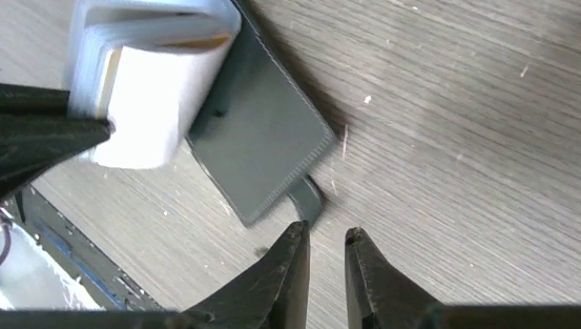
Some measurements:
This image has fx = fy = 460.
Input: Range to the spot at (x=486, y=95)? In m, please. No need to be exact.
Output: Depth: 0.15 metres.
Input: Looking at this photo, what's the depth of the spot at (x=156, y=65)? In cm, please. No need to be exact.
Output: It's about 19 centimetres away.
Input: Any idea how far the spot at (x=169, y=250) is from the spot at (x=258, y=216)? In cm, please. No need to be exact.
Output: It comes to 14 centimetres.
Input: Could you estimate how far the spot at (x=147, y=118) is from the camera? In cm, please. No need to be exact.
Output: I'd say 21 centimetres.
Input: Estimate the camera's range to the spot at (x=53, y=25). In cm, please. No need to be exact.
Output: I'd say 34 centimetres.
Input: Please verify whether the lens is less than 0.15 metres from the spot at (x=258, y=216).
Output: Nope.
